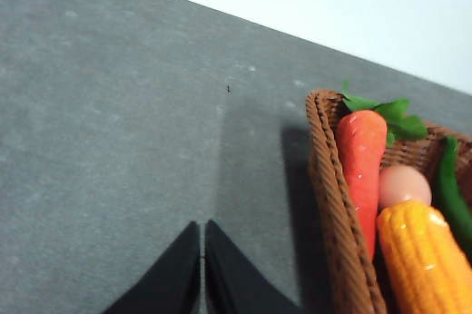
Query: Of the carrot or the corn, which would a right-moving sweep hit last?
Result: the corn
Query: Someone behind the camera is looking at the corn. Which way should they turn their head to see the carrot, right or left?
Result: left
Query: Stitching this image onto the right end of a panorama, would the green pod sit nearer the stitch line than the far edge?
Result: no
